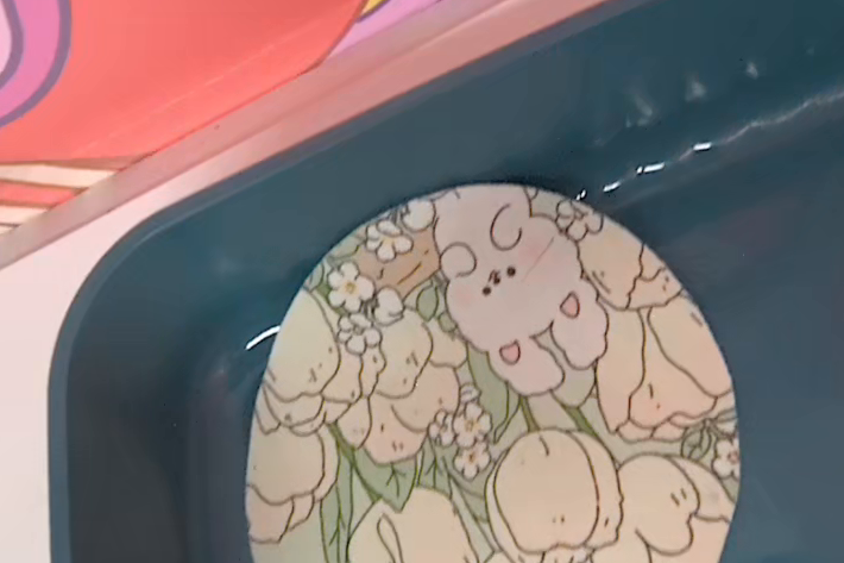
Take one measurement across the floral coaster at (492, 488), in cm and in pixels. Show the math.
True size ≈ 17.6 cm
Edges: (257, 398), (724, 539)
Size in the image = √((724 − 257)² + (539 − 398)²) = 488 px
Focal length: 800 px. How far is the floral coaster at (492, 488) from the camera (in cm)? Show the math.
Distance = focal length × true size ÷ size in the image = 800 × 17.6 ÷ 488 = 28.9 cm
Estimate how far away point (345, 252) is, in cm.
30.3
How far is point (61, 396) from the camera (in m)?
0.258
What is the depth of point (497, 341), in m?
0.289
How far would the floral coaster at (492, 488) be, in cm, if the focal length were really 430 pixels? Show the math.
Distance = focal length × true size ÷ size in the image = 430 × 17.6 ÷ 488 = 15.5 cm
